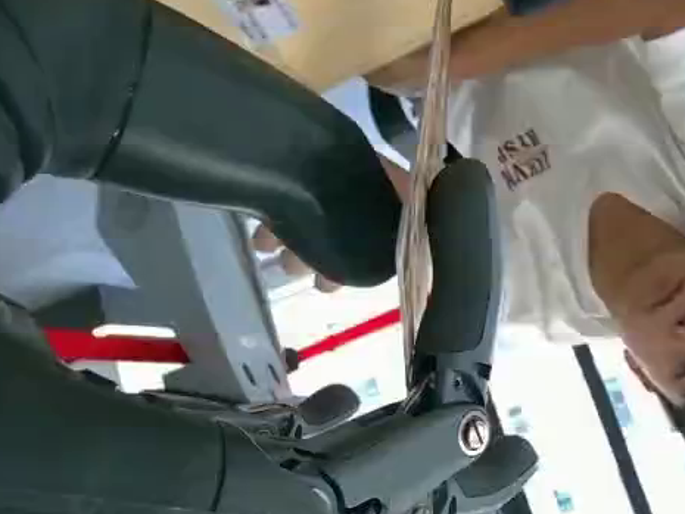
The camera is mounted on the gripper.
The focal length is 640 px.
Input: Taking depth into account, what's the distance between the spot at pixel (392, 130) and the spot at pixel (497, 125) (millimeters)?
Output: 253 mm.
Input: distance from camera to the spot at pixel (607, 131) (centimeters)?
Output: 73.8 cm.
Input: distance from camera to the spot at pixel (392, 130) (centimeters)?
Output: 106.3 cm.
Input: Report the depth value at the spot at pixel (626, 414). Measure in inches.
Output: 114.5 in.
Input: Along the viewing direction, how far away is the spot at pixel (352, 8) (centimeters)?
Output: 58.5 cm.
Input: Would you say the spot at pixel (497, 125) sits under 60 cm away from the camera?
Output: No.
